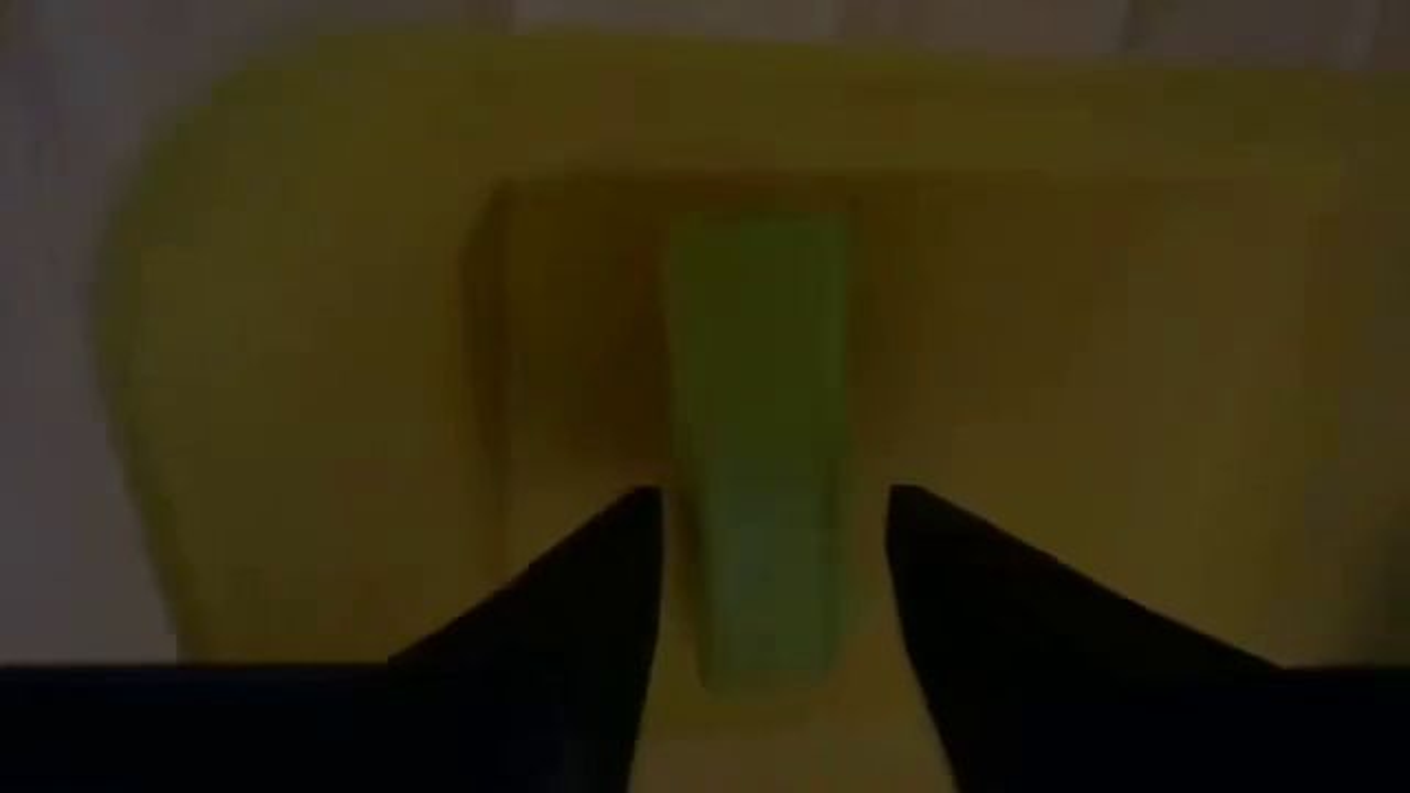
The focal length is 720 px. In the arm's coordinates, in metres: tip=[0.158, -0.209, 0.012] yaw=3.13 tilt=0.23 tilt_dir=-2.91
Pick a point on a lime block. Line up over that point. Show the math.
Lime block: at (758, 441)
Spot straight below the gripper: (760, 504)
Offset right in the picture ≈ 0.000 m
Offset up in the picture ≈ 0.011 m
Picture right, in the arm's axes = (cos(yaw), sin(yaw)) = (cos(3.13), sin(3.13)) = (-1.000, 0.012)
Picture up, in the arm's axes = (-sin(yaw), cos(yaw)) = (-0.012, -1.000)
Move = offset right × picture right + offset up × picture up = 0.000 × (-1.000, 0.012) + 0.011 × (-0.012, -1.000) = (0.000, -0.011) m
Goal = tip + move = (0.158, -0.209) + (0.000, -0.011) = (0.158, -0.220) m
Length of the move = √(0.000² + (-0.011)²) = 0.011 m
Lined up already (within 0.02 m)? 0.011 < 0.02, so yes
